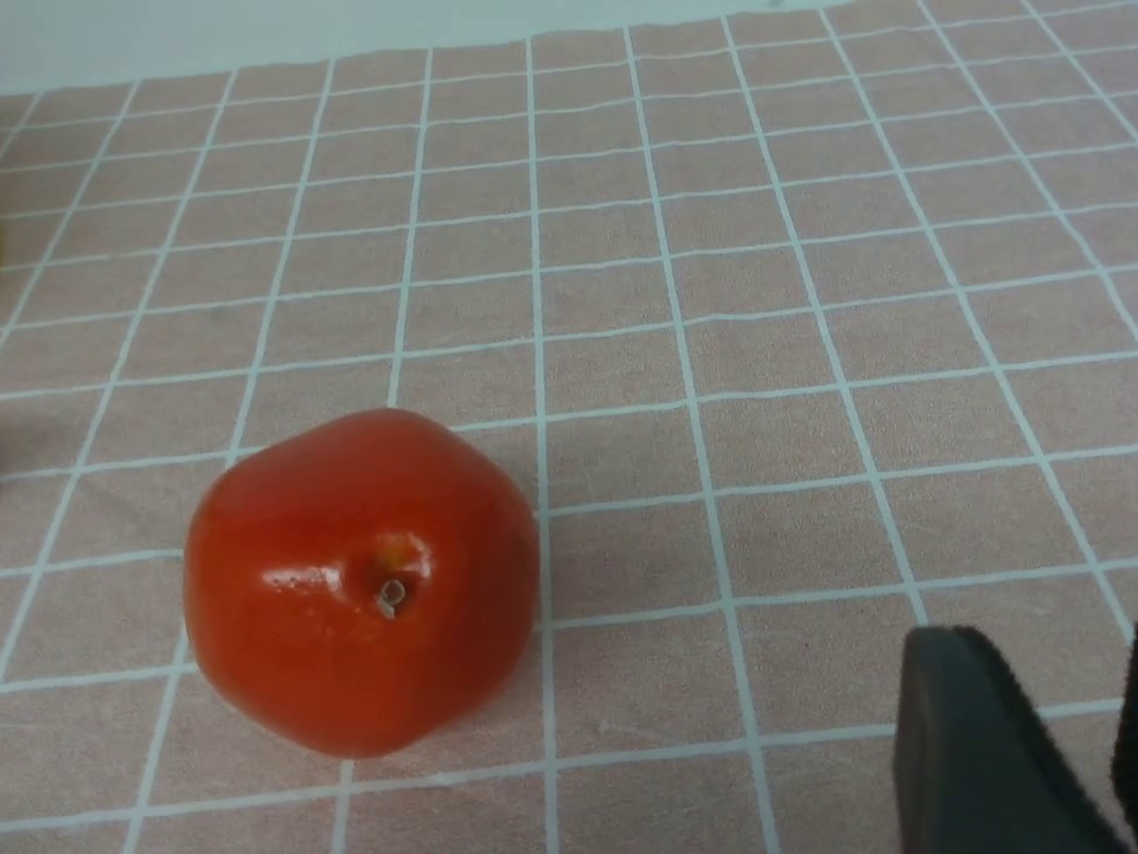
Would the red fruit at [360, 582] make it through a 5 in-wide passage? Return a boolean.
True
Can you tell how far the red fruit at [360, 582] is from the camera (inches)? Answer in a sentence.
The range from the camera to the red fruit at [360, 582] is 8.2 in.
